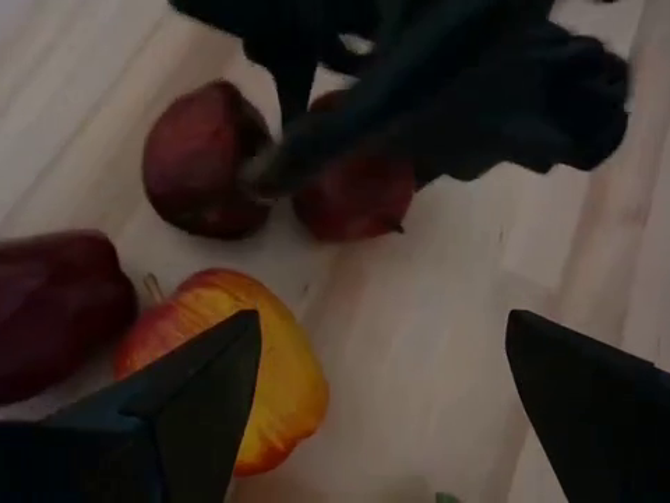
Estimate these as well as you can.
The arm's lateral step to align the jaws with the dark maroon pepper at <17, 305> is 135 millimetres left.
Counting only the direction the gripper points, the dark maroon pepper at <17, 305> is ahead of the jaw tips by 55 millimetres.
